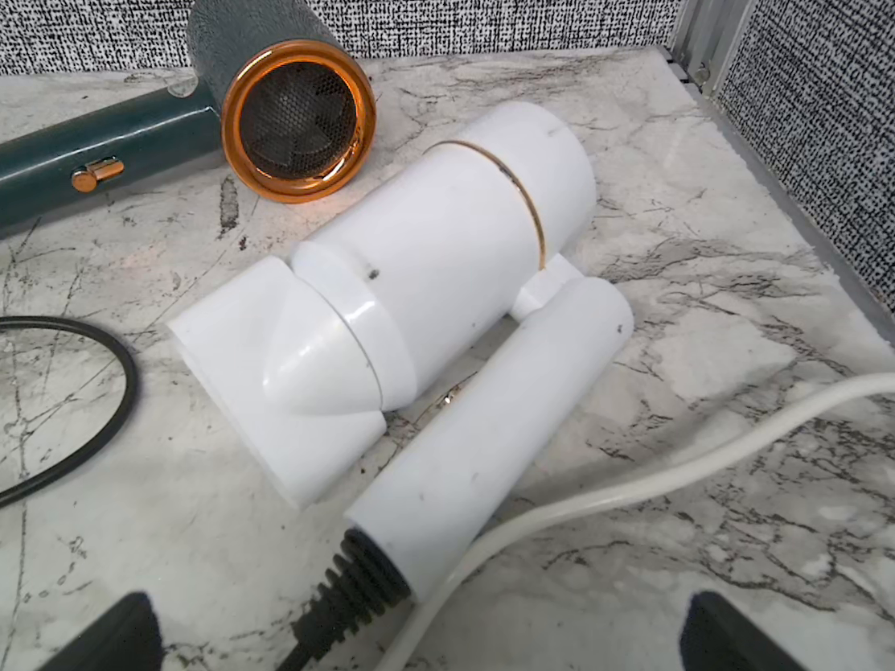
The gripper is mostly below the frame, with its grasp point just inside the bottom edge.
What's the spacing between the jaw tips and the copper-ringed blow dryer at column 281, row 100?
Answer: Approx. 23.0 cm
